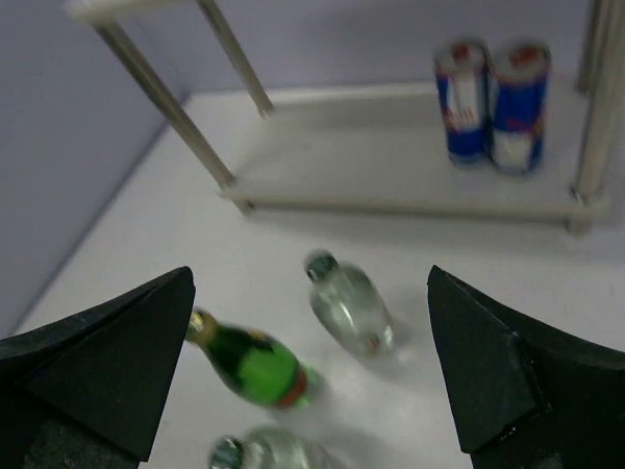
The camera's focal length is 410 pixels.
1. Camera-to-shelf leg located at [111, 32] range?
The shelf leg located at [111, 32] sits about 42.2 cm away.
2. Along the approach axis, how far is the Perrier bottle located at [263, 371] ahead of the jaws?
Approximately 5.9 cm.
3. Work out how far left or right the Perrier bottle located at [263, 371] is from the claw.
5.1 cm left to line up with the Perrier bottle located at [263, 371].
